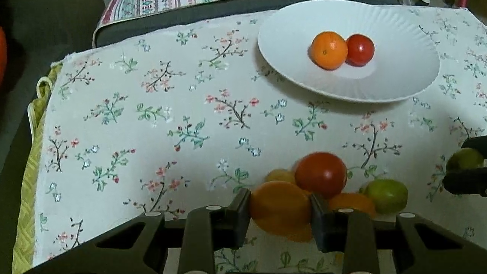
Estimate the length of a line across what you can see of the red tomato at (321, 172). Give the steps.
Actual size: about 4.0 cm
Edges: (297, 163), (345, 182)
Size in the image = sqrt((345 - 297)^2 + (182 - 163)^2) = 52 px
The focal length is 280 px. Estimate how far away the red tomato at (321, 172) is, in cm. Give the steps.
Depth = focal length * actual size / size in the image = 280 * 4.0 / 52 = 21.5 cm
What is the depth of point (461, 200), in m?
0.21
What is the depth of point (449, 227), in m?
0.19
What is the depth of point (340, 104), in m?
0.28
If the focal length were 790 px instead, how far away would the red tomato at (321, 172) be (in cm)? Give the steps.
Depth = focal length * actual size / size in the image = 790 * 4.0 / 52 = 60.8 cm
